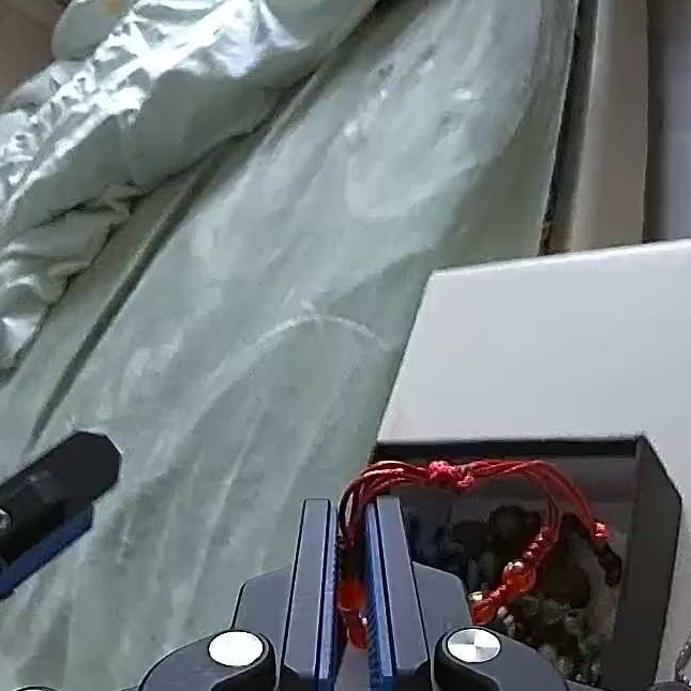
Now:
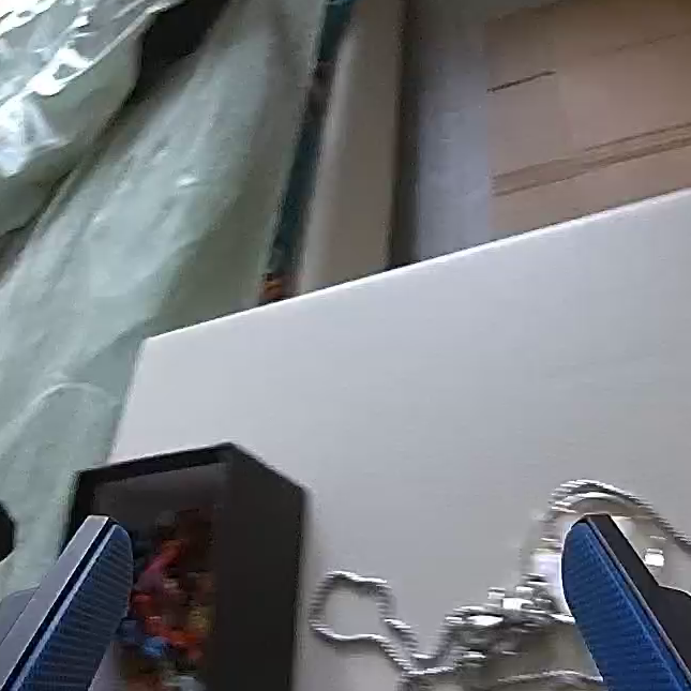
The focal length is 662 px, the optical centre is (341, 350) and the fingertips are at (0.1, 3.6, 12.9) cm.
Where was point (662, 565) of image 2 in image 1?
out of view
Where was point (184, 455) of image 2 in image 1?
[585, 443]
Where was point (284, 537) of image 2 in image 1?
[666, 561]
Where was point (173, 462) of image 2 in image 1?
[564, 448]
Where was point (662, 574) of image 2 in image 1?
out of view
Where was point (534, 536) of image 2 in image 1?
out of view
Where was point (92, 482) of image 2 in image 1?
[405, 455]
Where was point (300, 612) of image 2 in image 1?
[666, 659]
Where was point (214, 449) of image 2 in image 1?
[624, 440]
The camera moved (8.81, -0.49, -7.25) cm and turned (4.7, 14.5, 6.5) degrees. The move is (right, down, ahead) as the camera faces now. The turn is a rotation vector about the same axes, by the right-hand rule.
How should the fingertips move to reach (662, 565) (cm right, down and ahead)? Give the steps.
In image 1: out of view, so can't triangulate
Estimated depth: about 20.1 cm
Right of the camera: about 11.1 cm
Down from the camera: about 7.4 cm
From the fingertips = (right, down, depth) - fingertips = (11.1, 7.4, 20.1) - (0.1, 3.6, 12.9) = (11.0, 3.8, 7.2) cm
Is that point where the fingertips would close? no
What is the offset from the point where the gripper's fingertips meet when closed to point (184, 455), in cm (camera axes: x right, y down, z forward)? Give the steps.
In image 1: (585, 443)
Lens distortion: large, but it has little effect on this depth
Without the rotation = (585, 443) rotated by (-4.7, -14.5, -6.5) degrees = (421, 474)
Parallax in x = 421 - 184 = 237 px
Pixels from centre = 421 - 341 = 80 px
Depth = (focal length * move right - pixels from centre * move ahead) / parallax = (662 * 8.81 - 80 * (-7.25)) / 237 = (5832.22 - (-580)) / 237 = 6412.22 / 237 = 27.1 cm
Right of the camera: about -6.6 cm
Down from the camera: about 4.4 cm
From the fingertips = (right, down, depth) - fingertips = (-6.6, 4.4, 27.1) - (0.1, 3.6, 12.9) = (-6.7, 0.8, 14.2) cm
Is that point where the fingertips would close? no
